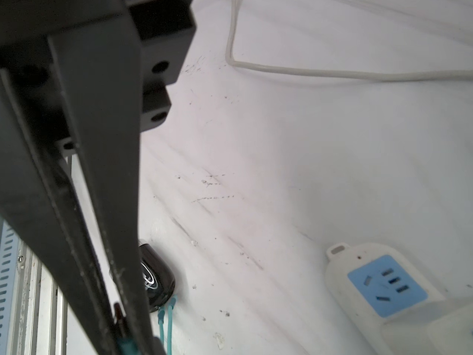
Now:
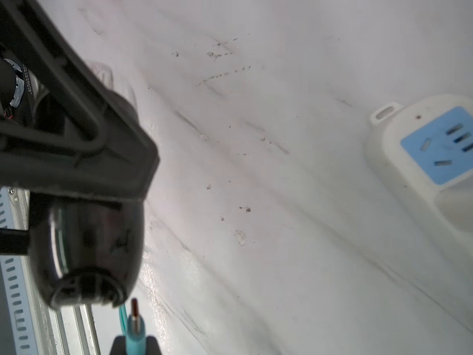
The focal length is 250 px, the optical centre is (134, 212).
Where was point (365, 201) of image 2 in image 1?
[329, 324]
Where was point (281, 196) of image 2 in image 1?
[256, 306]
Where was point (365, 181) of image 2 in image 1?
[327, 305]
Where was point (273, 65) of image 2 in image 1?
[251, 198]
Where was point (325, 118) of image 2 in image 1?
[292, 246]
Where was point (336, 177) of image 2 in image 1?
[303, 297]
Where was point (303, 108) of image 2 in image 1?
[274, 235]
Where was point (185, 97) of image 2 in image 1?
[181, 209]
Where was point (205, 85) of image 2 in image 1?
[198, 203]
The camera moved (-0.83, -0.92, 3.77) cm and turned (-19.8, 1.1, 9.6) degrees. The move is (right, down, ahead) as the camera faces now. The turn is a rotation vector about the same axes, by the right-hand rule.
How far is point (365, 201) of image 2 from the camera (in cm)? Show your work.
Same point in image 1: (329, 324)
Lens distortion: small, but non-square pixels can throw off triangulation
Depth by eye ≈ 19.2 cm
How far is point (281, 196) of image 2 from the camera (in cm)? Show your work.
Same point in image 1: (256, 306)
Lens distortion: small, but non-square pixels can throw off triangulation
Depth by eye ≈ 21.5 cm
